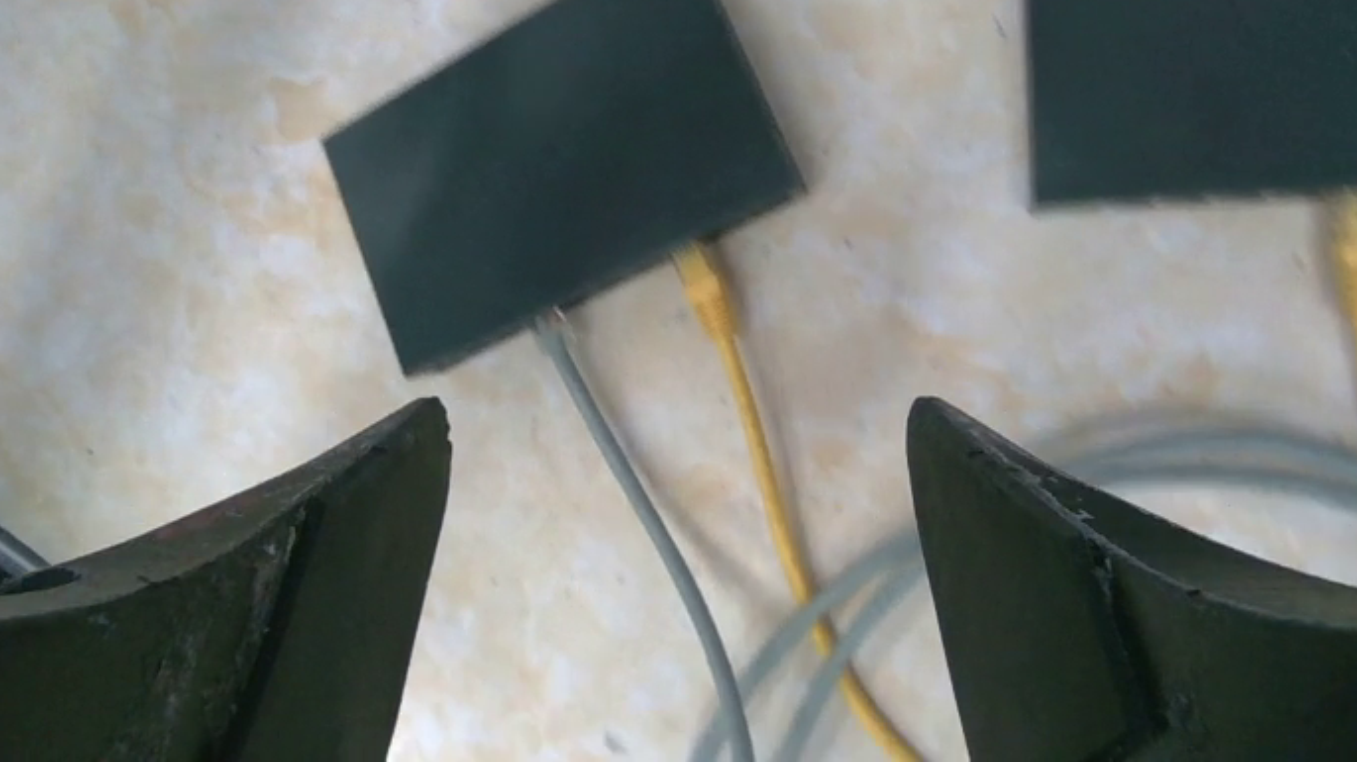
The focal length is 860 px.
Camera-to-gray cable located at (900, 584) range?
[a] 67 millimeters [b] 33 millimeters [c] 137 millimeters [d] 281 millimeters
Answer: [d]
